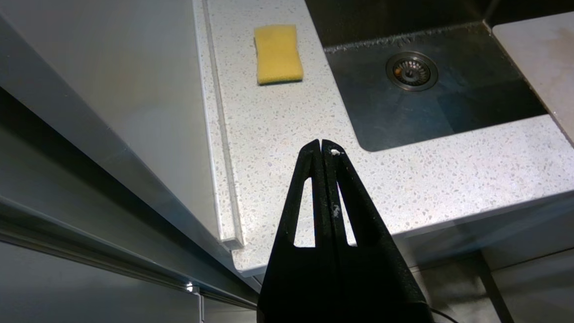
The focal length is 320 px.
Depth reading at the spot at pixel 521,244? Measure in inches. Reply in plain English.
About 34.1 inches.

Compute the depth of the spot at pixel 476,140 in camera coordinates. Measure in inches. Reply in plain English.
It's roughly 15.3 inches from the lens.

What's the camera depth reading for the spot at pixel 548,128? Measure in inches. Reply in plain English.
Roughly 15.5 inches.

